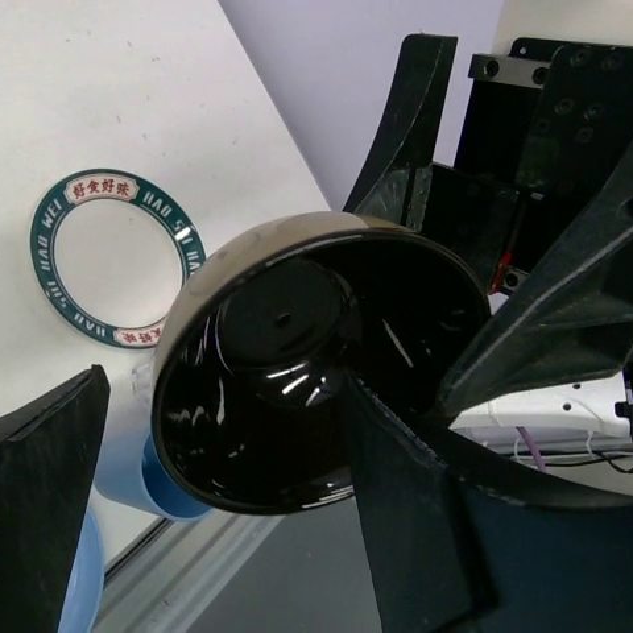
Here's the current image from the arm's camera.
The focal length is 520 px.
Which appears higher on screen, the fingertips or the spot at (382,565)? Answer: The fingertips
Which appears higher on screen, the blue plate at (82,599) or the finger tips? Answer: The finger tips
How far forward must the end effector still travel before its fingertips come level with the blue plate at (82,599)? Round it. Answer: 0.01m
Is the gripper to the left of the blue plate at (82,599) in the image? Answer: Nope
